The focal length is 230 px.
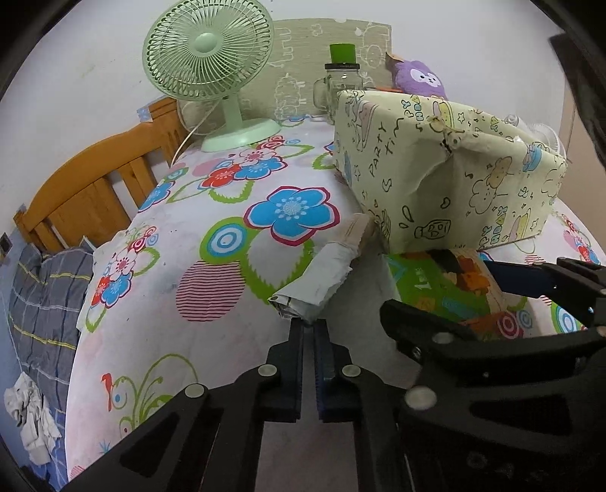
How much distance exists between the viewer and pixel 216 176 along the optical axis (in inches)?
11.70

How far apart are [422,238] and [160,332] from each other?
18.6 centimetres

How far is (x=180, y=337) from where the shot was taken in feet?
0.44

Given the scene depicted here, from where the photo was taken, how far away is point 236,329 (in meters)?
0.14

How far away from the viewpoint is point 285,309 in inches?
4.92

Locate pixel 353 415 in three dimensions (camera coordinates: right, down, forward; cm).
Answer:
(1.6, 5.0, 6.4)

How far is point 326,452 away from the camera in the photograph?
0.09 m

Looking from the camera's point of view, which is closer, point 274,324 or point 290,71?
point 274,324

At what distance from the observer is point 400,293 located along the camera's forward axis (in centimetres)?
11.5

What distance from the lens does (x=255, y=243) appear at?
189 millimetres

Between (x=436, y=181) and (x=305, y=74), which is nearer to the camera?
(x=436, y=181)

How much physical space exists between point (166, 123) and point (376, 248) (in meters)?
0.57

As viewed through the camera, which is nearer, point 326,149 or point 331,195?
point 331,195

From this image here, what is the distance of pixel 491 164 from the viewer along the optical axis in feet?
0.29

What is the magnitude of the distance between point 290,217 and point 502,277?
17.9 cm

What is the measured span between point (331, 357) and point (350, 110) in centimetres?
17.9

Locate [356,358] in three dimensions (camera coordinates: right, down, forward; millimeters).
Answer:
(28, 51, 118)
